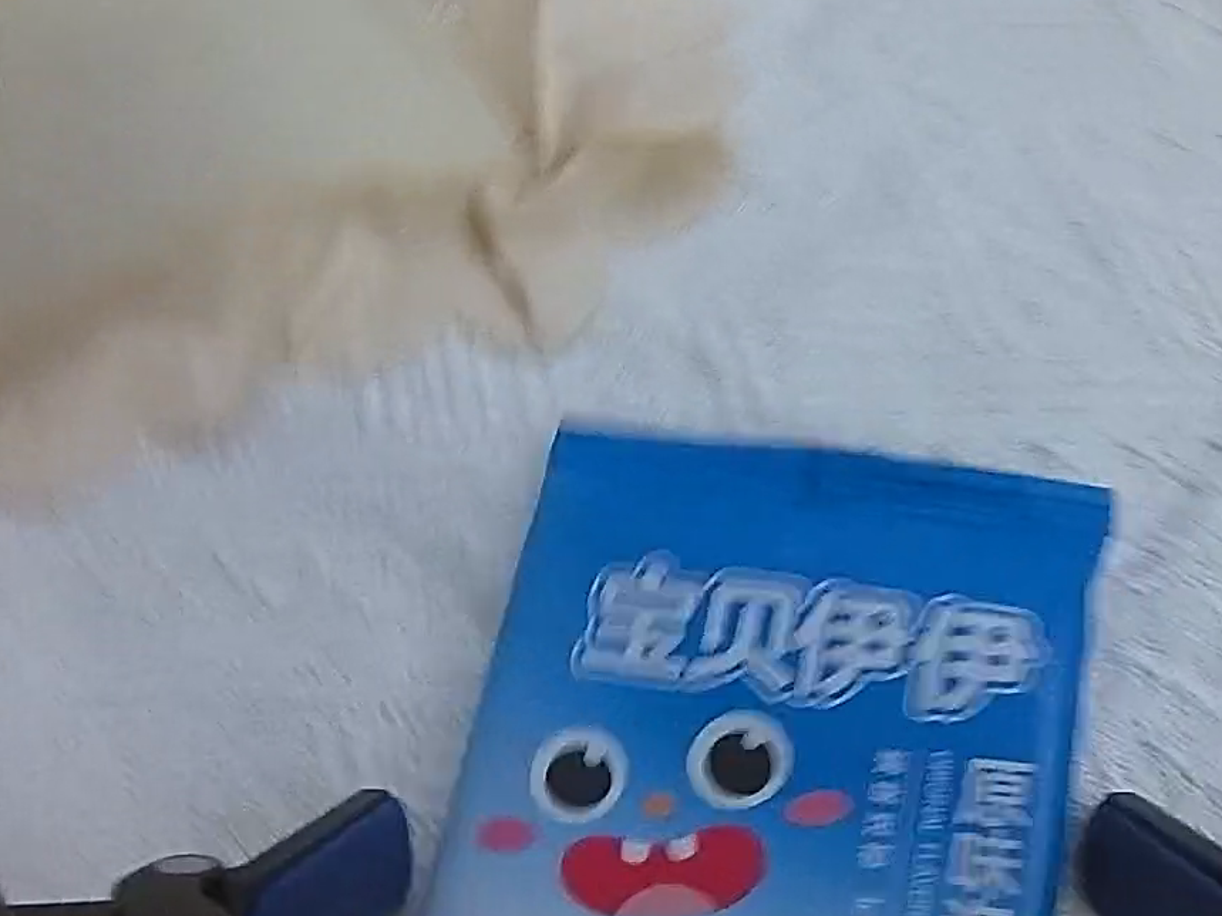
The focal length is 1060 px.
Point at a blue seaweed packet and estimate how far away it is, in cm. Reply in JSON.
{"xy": [761, 785], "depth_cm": 13.5}
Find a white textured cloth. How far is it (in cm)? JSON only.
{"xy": [1188, 144], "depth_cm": 20.8}
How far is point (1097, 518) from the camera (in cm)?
15.1
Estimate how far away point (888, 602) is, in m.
0.15
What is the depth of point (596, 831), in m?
0.13
